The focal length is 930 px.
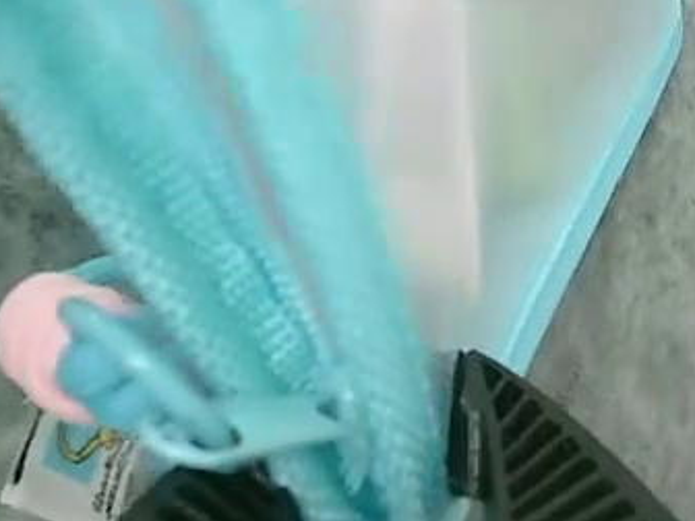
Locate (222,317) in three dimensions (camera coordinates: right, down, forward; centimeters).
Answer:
(-1.5, 0.7, 11.3)

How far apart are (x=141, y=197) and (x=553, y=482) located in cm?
5.7

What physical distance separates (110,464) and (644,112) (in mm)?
157

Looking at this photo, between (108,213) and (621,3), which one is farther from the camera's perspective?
(621,3)

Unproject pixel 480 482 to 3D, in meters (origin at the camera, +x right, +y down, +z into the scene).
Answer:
(0.016, 0.027, 0.113)

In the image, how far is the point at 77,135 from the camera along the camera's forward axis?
0.107 meters

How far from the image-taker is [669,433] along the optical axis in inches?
9.19

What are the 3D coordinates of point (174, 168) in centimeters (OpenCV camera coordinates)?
(-1.9, -1.1, 11.0)

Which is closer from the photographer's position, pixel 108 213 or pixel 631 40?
pixel 108 213

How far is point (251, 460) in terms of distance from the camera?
0.355 feet

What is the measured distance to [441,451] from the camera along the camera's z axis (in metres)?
0.127

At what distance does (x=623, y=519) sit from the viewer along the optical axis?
0.096m

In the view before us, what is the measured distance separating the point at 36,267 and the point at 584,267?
0.415 ft

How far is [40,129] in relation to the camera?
4.18 inches

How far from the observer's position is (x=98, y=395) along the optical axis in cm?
11.0

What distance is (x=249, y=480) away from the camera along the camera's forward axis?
10.8cm

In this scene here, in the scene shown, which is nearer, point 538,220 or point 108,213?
point 108,213

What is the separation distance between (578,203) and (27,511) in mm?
139

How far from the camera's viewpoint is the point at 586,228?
0.746ft

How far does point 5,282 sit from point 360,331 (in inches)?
4.21

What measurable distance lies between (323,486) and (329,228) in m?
0.031
